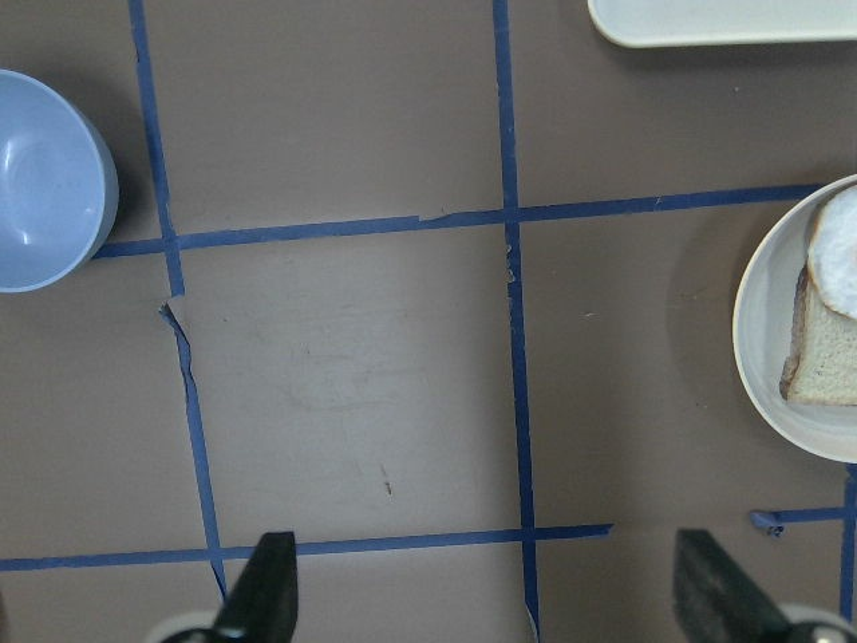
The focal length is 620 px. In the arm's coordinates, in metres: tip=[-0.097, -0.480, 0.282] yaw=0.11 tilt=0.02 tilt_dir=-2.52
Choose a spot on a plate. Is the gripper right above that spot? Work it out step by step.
Plate: at (820, 429)
Going straight down, the gripper lands at: (458, 354)
Offset right in the image ~ 0.256 m
Offset up in the image ~ -0.056 m
Image right, in the arm's axes = (cos(yaw), sin(yaw)) = (cos(0.11), sin(0.11)) = (0.994, 0.110)
Image up, in the arm's axes = (-sin(yaw), cos(yaw)) = (-0.110, 0.994)
Move = offset right * image right + offset up * image up = 0.256 * (0.994, 0.110) + (-0.056) * (-0.110, 0.994) = (0.261, -0.028) m
New position = tip + move = (-0.097, -0.480) + (0.261, -0.028) = (0.164, -0.508) m
Length of the move = sqrt(0.261**2 + (-0.028)**2) = 0.262 m
Lined up (within 0.02 m)? 0.262 >= 0.02, so no
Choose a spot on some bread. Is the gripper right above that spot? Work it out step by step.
Bread: at (820, 371)
Going straight down, the gripper lands at: (458, 354)
Offset right in the image ~ 0.249 m
Offset up in the image ~ -0.013 m
Image right, in the arm's axes = (cos(yaw), sin(yaw)) = (cos(0.11), sin(0.11)) = (0.994, 0.110)
Image up, in the arm's axes = (-sin(yaw), cos(yaw)) = (-0.110, 0.994)
Move = offset right * image right + offset up * image up = 0.249 * (0.994, 0.110) + (-0.013) * (-0.110, 0.994) = (0.249, 0.014) m
New position = tip + move = (-0.097, -0.480) + (0.249, 0.014) = (0.152, -0.466) m
Length of the move = sqrt(0.249**2 + 0.014**2) = 0.249 m
Lined up (within 0.02 m)? 0.249 >= 0.02, so no
